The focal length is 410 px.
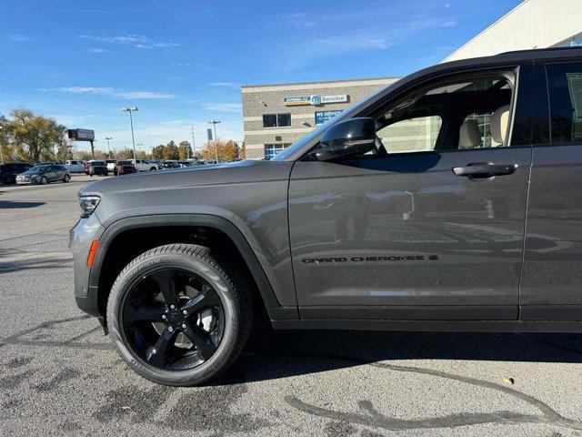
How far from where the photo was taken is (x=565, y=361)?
9.10ft

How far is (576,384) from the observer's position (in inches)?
98.3

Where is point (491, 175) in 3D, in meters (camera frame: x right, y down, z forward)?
(1.08, -0.23, 2.21)

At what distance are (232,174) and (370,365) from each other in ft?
5.27

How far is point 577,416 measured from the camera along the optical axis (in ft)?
7.22

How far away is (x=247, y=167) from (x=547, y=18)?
53.3 feet

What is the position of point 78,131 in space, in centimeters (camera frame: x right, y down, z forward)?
(-4038, -1651, 7800)

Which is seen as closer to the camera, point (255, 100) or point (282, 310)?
point (282, 310)

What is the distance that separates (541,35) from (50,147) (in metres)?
80.3

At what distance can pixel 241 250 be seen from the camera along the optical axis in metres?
2.40

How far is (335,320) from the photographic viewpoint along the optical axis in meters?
2.46

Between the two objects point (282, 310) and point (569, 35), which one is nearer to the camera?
point (282, 310)

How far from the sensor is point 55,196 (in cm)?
2038

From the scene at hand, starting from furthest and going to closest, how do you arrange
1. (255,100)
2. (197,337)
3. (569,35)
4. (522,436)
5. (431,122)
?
(255,100) → (569,35) → (431,122) → (197,337) → (522,436)

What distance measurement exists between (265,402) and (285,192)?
1256 millimetres

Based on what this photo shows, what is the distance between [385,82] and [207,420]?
38.4m

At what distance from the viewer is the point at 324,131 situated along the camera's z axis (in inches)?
96.3

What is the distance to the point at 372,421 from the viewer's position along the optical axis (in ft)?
7.30

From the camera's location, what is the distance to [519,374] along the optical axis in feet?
8.64

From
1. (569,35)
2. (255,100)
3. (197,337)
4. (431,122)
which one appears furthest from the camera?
(255,100)

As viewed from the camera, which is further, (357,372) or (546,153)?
(357,372)

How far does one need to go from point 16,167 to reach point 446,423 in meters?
41.0

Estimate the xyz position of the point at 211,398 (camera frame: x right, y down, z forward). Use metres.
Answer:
(-0.48, 1.09, 2.50)
